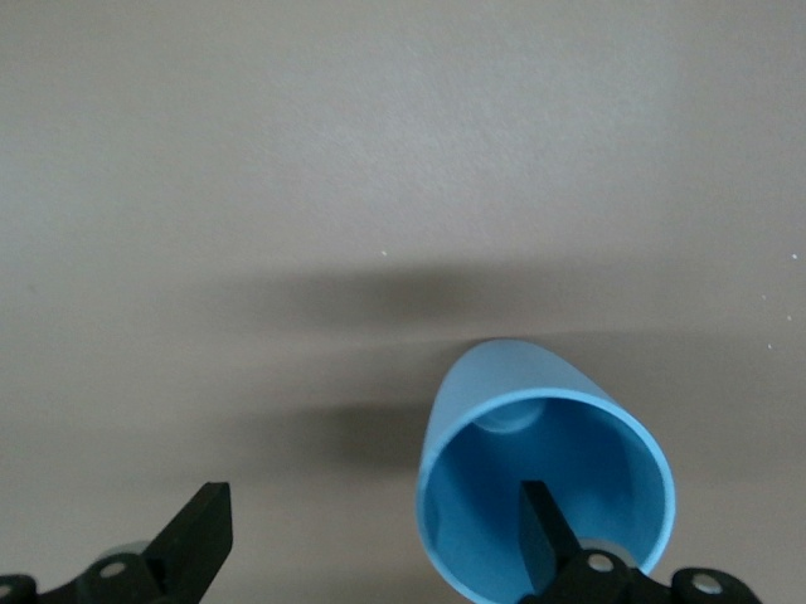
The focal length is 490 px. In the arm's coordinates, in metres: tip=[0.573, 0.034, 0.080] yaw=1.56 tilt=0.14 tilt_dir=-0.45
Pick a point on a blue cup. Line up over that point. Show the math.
Blue cup: pixel (519, 415)
Going straight down, the gripper lands at: (397, 389)
Offset right in the image ~ 0.063 m
Offset up in the image ~ -0.016 m
Image right, in the arm's axes = (cos(yaw), sin(yaw)) = (cos(1.56), sin(1.56)) = (0.011, 1.000)
Image up, in the arm's axes = (-sin(yaw), cos(yaw)) = (-1.000, 0.011)
Move = offset right * image right + offset up * image up = 0.063 * (0.011, 1.000) + (-0.016) * (-1.000, 0.011) = (0.017, 0.063) m
New position = tip + move = (0.573, 0.034) + (0.017, 0.063) = (0.590, 0.097) m
Length of the move = sqrt(0.017**2 + 0.063**2) = 0.065 m
Already lined up (within 0.02 m)? 0.065 >= 0.02, so no
